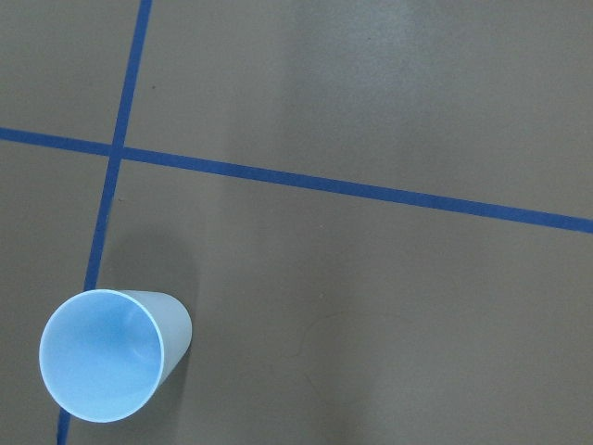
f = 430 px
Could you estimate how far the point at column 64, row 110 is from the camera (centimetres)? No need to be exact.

Roughly 35 cm.

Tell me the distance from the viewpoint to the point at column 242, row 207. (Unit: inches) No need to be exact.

Around 13 in.

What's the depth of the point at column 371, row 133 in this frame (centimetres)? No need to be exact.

Looks like 33 cm.

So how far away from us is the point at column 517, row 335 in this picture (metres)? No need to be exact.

The depth is 0.32 m.

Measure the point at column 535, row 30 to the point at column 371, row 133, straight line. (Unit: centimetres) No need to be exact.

roughly 15 cm

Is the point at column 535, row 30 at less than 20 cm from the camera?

no

